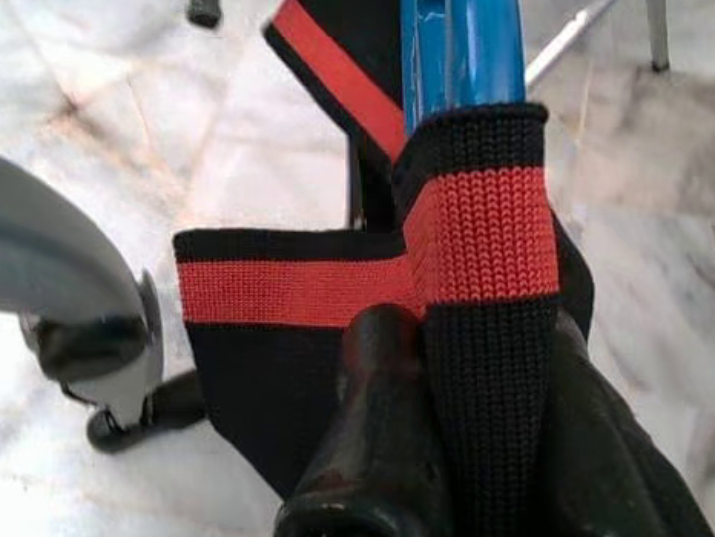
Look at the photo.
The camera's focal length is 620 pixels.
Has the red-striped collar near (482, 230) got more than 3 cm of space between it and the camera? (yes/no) Yes.
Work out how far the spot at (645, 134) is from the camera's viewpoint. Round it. ~105 cm.
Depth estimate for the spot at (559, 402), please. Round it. ~6 cm.
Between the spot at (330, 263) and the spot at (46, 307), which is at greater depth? The spot at (46, 307).
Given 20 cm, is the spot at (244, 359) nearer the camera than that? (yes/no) Yes.
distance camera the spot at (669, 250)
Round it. ~97 cm.
